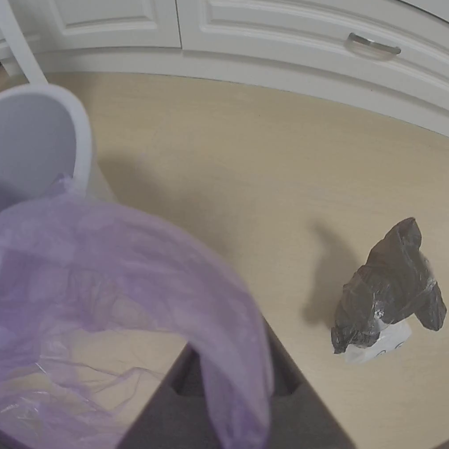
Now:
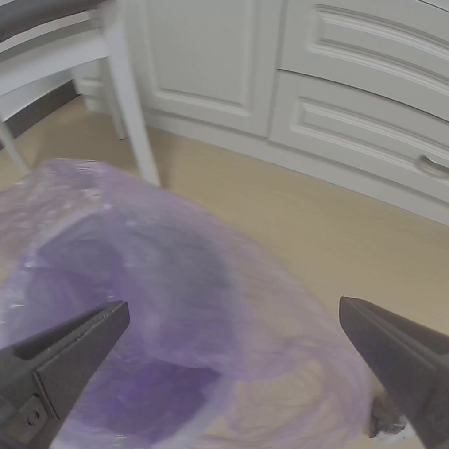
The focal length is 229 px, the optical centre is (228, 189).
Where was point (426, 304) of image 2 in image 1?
[382, 196]
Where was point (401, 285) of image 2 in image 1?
[350, 177]
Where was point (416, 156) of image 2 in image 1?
[345, 36]
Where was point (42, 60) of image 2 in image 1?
out of view
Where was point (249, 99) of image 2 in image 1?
[151, 9]
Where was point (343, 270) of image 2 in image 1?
[279, 167]
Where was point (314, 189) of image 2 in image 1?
[241, 94]
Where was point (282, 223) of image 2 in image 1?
[206, 130]
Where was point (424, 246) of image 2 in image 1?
[372, 137]
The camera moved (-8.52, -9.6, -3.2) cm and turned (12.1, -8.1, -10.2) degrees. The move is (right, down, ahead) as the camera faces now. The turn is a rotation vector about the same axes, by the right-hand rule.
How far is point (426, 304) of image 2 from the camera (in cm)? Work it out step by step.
In image 1: (382, 196)
Lens distortion: too large to triangulate
Depth: about 34.8 cm
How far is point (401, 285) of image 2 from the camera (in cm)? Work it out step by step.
In image 1: (350, 177)
Lens distortion: too large to triangulate
Depth: about 38.2 cm
